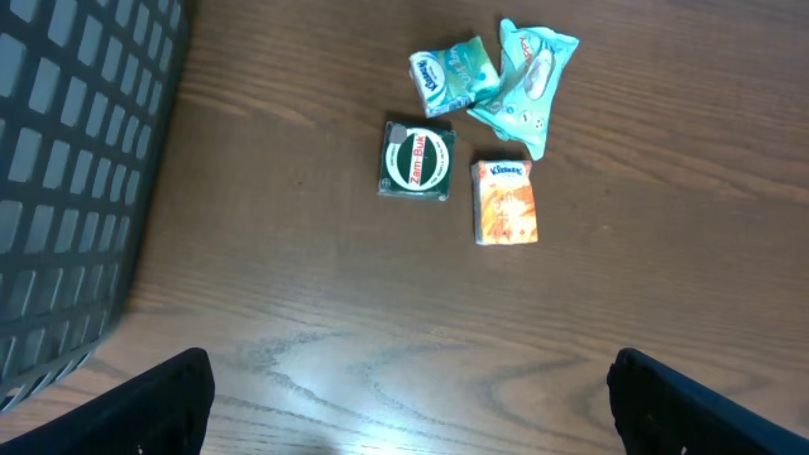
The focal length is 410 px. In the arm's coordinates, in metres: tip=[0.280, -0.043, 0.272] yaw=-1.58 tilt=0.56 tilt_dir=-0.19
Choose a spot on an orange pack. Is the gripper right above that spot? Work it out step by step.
Orange pack: at (503, 194)
Spot straight below the gripper: (371, 294)
Error right in the image ≈ 0.111 m
Error up in the image ≈ 0.089 m
Image right, in the arm's axes = (cos(yaw), sin(yaw)) = (cos(-1.58), sin(-1.58)) = (-0.009, -1.000)
Image up, in the arm's axes = (-sin(yaw), cos(yaw)) = (1.000, -0.009)
Move = error right · image right + error up · image up = 0.111 · (-0.009, -1.000) + 0.089 · (1.000, -0.009) = (0.088, -0.112) m
Goal = tip + move = (0.280, -0.043) + (0.088, -0.112) = (0.368, -0.155) m
Length of the move = √(0.088² + (-0.112)²) = 0.142 m
Lined up (within 0.02 m)? 0.142 ≥ 0.02, so no
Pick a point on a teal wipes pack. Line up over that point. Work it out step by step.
Teal wipes pack: at (537, 49)
Spot straight below the gripper: (371, 294)
Error right in the image ≈ 0.141 m
Error up in the image ≈ 0.218 m
Image right, in the arm's axes = (cos(yaw), sin(yaw)) = (cos(-1.58), sin(-1.58)) = (-0.009, -1.000)
Image up, in the arm's axes = (-sin(yaw), cos(yaw)) = (1.000, -0.009)
Move = error right · image right + error up · image up = 0.141 · (-0.009, -1.000) + 0.218 · (1.000, -0.009) = (0.217, -0.143) m
Goal = tip + move = (0.280, -0.043) + (0.217, -0.143) = (0.497, -0.186) m
Length of the move = √(0.217² + (-0.143)²) = 0.260 m
Already lined up (within 0.02 m)? 0.260 ≥ 0.02, so no
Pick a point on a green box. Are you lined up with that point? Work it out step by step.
Green box: at (420, 145)
Spot straight below the gripper: (371, 294)
Error right in the image ≈ 0.039 m
Error up in the image ≈ 0.131 m
Image right, in the arm's axes = (cos(yaw), sin(yaw)) = (cos(-1.58), sin(-1.58)) = (-0.009, -1.000)
Image up, in the arm's axes = (-sin(yaw), cos(yaw)) = (1.000, -0.009)
Move = error right · image right + error up · image up = 0.039 · (-0.009, -1.000) + 0.131 · (1.000, -0.009) = (0.131, -0.040) m
Goal = tip + move = (0.280, -0.043) + (0.131, -0.040) = (0.411, -0.083) m
Length of the move = √(0.131² + (-0.040)²) = 0.137 m
Lined up (within 0.02 m)? 0.137 ≥ 0.02, so no
